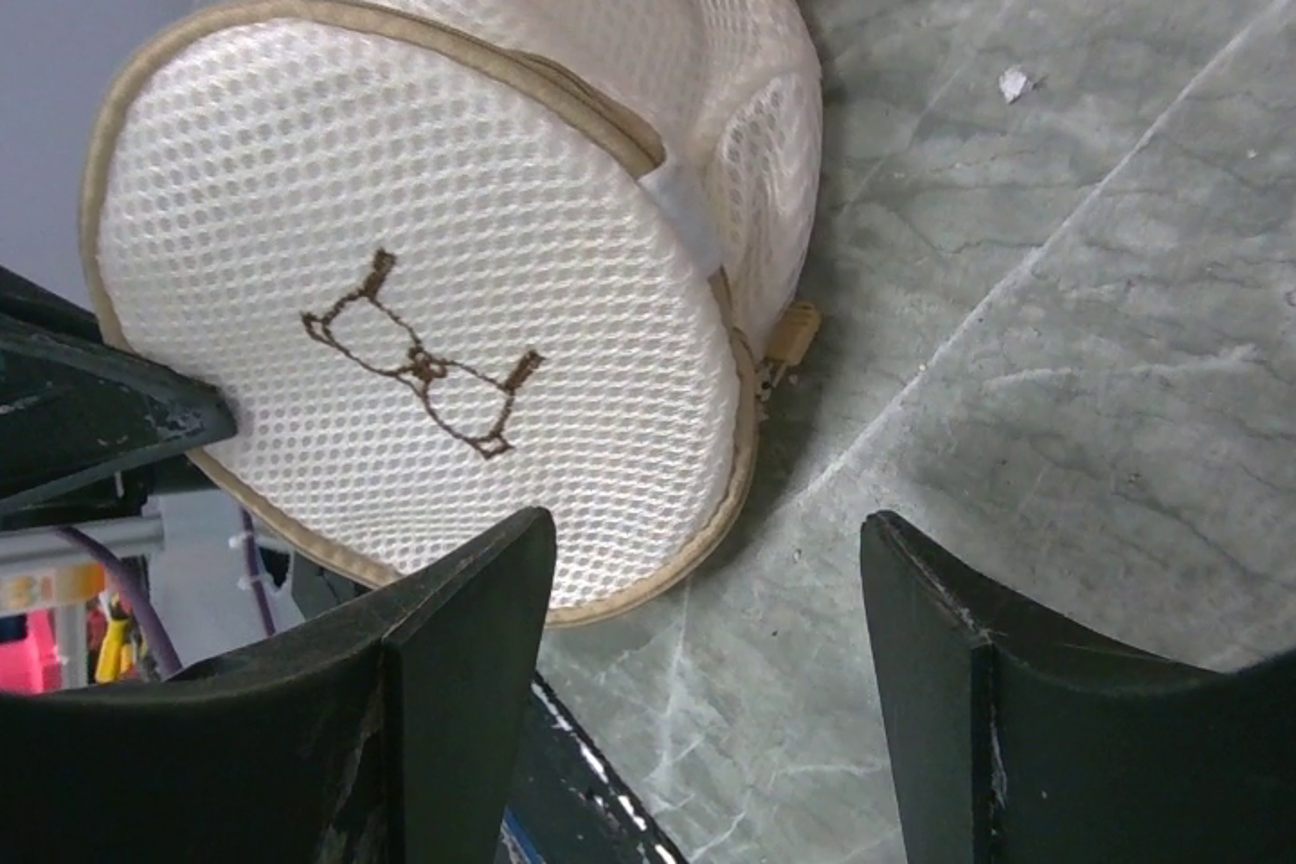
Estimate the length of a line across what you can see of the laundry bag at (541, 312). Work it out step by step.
Actual size ≈ 17.8 cm
Edge pixels: (98, 312), (812, 312)
Apparent size = 812 - 98 = 714 px
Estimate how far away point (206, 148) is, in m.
0.16
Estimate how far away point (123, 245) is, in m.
0.18
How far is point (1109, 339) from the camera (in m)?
0.14
